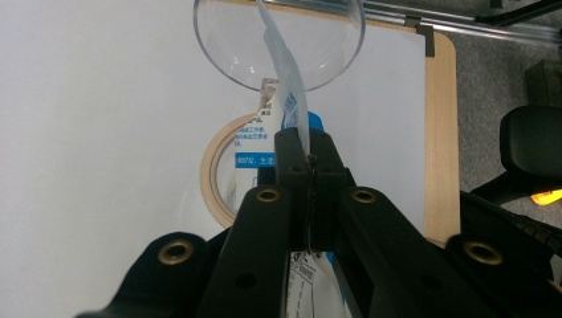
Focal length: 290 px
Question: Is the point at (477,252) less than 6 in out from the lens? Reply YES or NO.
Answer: YES

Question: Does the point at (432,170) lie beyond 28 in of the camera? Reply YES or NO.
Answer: NO

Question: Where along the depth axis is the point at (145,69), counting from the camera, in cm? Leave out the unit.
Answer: 29.2

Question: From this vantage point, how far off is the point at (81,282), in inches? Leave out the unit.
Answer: 9.1

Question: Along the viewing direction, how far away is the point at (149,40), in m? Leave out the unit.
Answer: 0.303

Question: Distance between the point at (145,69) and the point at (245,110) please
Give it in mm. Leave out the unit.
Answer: 113

